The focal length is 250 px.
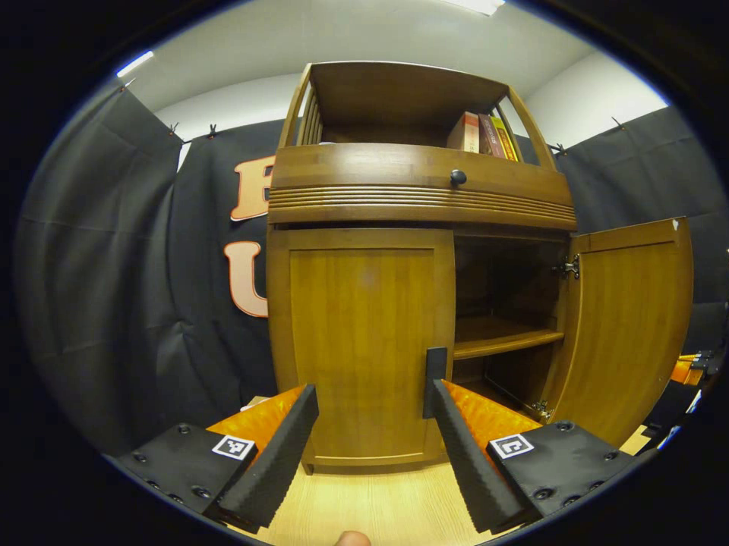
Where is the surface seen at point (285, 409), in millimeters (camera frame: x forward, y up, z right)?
(108, -84, -43)

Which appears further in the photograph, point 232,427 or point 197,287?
point 197,287

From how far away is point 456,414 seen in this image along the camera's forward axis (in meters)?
0.10

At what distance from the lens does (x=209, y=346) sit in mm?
692

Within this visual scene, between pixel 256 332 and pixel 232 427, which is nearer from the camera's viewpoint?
pixel 232 427

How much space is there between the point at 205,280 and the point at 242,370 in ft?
1.22

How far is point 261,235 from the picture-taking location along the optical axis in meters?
0.70

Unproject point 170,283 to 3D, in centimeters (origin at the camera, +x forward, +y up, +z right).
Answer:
(66.8, -3.8, -69.7)

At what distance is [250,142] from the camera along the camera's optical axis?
2.212 ft

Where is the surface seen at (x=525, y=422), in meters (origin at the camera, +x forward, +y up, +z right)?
(0.070, -0.075, 0.070)

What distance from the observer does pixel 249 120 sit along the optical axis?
2.461ft

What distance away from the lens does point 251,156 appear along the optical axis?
678mm

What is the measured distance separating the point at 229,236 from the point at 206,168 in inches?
12.83

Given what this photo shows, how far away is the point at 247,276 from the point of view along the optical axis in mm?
694

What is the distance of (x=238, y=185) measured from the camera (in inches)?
26.71

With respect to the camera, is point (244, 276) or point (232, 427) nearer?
point (232, 427)

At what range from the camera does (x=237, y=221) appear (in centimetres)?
68.7

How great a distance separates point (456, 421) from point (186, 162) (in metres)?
1.08

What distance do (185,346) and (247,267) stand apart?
0.44 metres

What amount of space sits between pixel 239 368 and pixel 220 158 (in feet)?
2.78

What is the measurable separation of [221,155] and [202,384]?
38.14 inches
